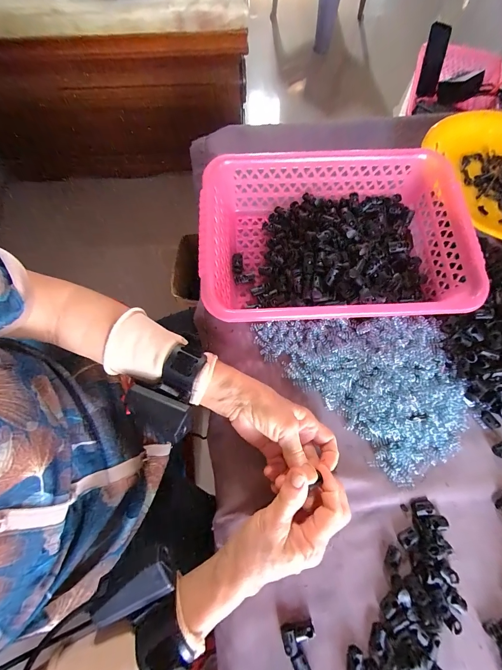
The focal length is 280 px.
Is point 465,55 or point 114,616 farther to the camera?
point 465,55

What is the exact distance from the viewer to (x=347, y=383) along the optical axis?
0.330 metres

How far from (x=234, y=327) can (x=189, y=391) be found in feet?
0.323

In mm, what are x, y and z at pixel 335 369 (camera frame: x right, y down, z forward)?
(100, 40, 333)

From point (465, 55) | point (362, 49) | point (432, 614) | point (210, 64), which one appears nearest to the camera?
point (432, 614)

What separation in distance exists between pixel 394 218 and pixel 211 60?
65.6 cm

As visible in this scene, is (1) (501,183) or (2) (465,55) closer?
(1) (501,183)

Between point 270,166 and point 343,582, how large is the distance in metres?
0.472

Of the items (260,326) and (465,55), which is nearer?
(260,326)

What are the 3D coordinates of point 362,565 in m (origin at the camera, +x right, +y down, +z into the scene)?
(0.114, 0.234, 0.294)

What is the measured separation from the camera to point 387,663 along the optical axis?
27.0cm

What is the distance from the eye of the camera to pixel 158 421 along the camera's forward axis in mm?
384

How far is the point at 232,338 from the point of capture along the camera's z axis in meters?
0.349

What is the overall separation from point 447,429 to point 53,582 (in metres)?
0.406

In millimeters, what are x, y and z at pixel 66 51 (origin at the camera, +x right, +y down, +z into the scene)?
(-424, -655, 635)

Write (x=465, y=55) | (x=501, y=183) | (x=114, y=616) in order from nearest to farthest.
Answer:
(x=114, y=616) < (x=501, y=183) < (x=465, y=55)

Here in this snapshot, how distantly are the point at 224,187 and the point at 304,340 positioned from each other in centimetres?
22.4

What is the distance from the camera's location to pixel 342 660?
0.911 ft

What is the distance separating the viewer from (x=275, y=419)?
270 mm

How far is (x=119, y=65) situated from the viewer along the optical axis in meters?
0.675

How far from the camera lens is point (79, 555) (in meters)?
0.255

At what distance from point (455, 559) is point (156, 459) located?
1.144ft

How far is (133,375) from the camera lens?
301 mm
